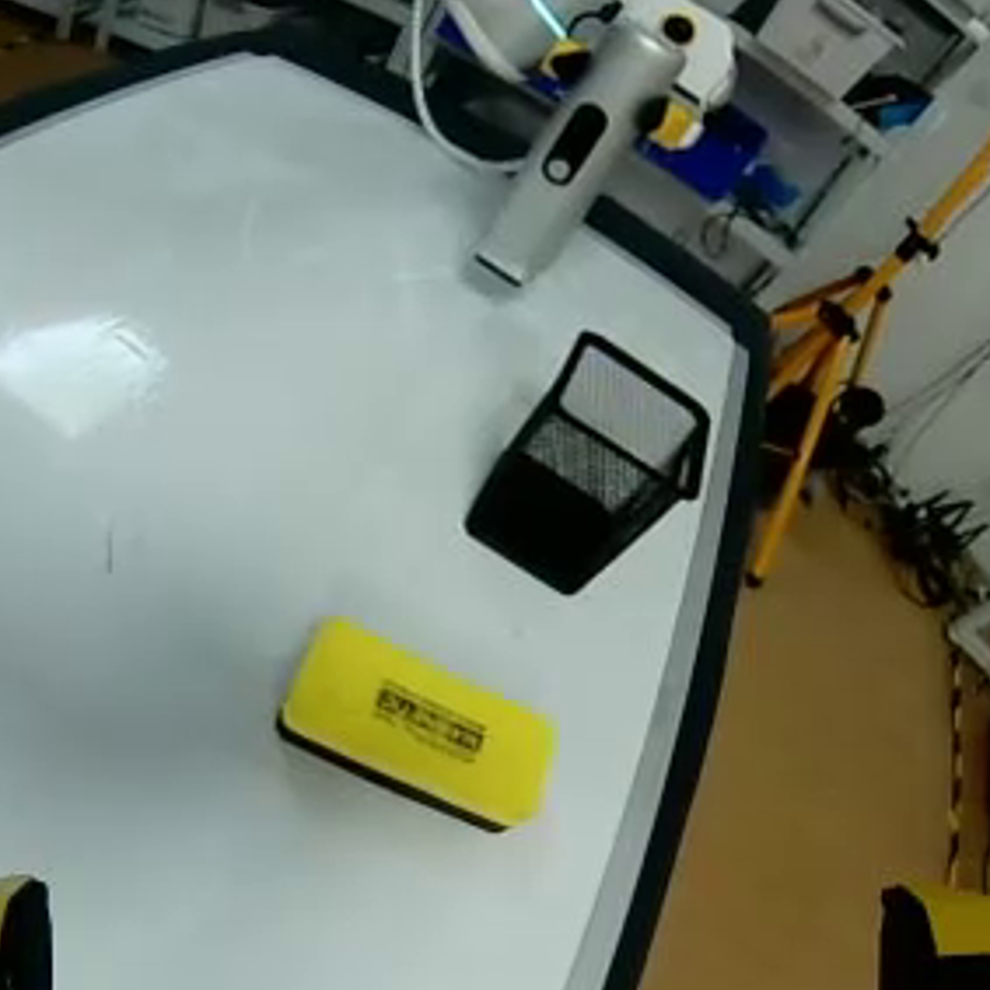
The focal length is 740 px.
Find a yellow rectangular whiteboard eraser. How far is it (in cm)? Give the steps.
Location: (397, 718)
Edge pixels: (298, 671), (544, 788)
Apparent span = sqrt((544 - 298)^2 + (788 - 671)^2) = 272 px
Physical span: about 10.8 cm
Depth = focal length * physical span / apparent span = 740 * 10.8 / 272 = 29.4 cm
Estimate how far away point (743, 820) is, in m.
1.383
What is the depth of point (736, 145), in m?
1.486
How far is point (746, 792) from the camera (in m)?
1.424
